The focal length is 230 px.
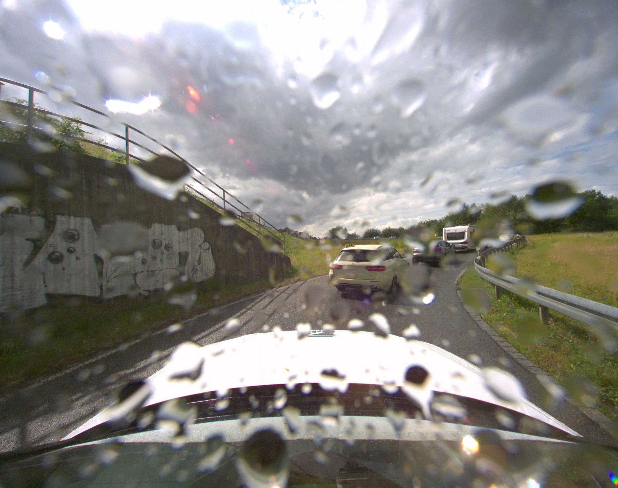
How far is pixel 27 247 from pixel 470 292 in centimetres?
997

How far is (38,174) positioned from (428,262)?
50.4 ft

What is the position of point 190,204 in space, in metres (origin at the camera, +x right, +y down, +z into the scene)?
(-4.25, -1.29, 7.97)

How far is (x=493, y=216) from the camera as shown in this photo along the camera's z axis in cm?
6362

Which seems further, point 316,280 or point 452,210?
point 452,210

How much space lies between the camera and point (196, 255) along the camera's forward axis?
805cm

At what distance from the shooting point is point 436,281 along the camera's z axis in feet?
29.0

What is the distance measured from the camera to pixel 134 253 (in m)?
6.21

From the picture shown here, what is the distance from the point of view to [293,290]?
7603mm

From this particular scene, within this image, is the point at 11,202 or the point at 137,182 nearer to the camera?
the point at 11,202

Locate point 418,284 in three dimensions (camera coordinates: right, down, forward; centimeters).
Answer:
(373, 147, 824)

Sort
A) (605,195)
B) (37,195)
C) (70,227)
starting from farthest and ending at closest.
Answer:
(605,195) → (70,227) → (37,195)

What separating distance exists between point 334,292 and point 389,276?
1.62m

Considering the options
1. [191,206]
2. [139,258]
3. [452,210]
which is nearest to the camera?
[139,258]

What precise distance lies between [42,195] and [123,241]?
1.73 meters

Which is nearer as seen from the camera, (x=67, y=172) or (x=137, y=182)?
(x=67, y=172)

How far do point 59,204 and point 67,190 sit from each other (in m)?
0.34

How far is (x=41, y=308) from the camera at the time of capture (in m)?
4.43

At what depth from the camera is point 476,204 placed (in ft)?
256

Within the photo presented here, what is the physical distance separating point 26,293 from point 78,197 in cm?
210

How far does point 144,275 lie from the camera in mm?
6431

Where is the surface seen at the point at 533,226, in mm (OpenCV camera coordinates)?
(53854, -3859, 56527)

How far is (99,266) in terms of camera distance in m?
5.42
